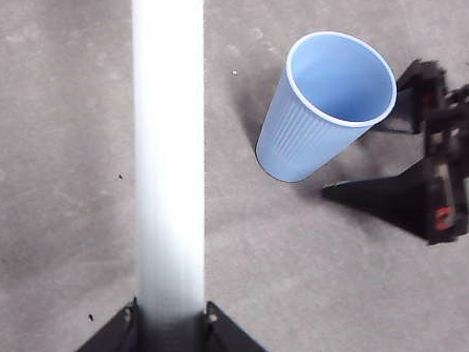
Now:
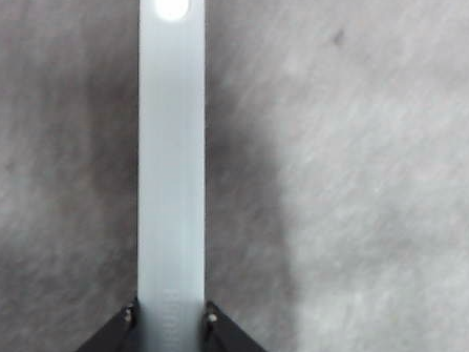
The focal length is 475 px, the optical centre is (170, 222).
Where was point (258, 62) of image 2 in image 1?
[89, 192]
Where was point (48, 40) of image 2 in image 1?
[2, 208]
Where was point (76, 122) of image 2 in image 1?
[21, 236]
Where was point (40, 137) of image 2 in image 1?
[9, 245]
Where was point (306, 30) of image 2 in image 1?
[106, 174]
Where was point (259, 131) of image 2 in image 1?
[96, 218]
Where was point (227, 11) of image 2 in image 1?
[71, 176]
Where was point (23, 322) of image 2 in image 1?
[21, 314]
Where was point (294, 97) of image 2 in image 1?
[107, 201]
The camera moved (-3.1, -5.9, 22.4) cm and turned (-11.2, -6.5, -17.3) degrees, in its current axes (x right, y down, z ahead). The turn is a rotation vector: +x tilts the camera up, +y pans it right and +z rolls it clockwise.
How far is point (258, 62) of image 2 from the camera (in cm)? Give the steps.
Same point in image 1: (89, 192)
Lens distortion: small
Without the rotation = (89, 192) rotated by (11.2, 6.5, 17.3) degrees = (168, 83)
Parallax in x = 168 - 258 = -90 px
Pixels from centre = 168 - 170 = -2 px
Depth = (focal length · move right - pixels from centre · move ahead) / parallax = (475 · (-3.1) - (-2) · 22.4) / (-90) = (-1472.5 - (-44.8)) / (-90) = -1427.7 / (-90) = 15.9 cm
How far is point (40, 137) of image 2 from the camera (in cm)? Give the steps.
Same point in image 1: (9, 245)
Lens distortion: small
Without the rotation = (9, 245) rotated by (11.2, 6.5, 17.3) degrees = (78, 113)
Parallax in x = 78 - 40 = 38 px
Pixels from centre = 78 - 170 = -92 px
Depth = (focal length · move right - pixels from centre · move ahead) / parallax = (475 · (-3.1) - (-92) · 22.4) / 38 = (-1472.5 - (-2060.8)) / 38 = 588.3 / 38 = 15.5 cm
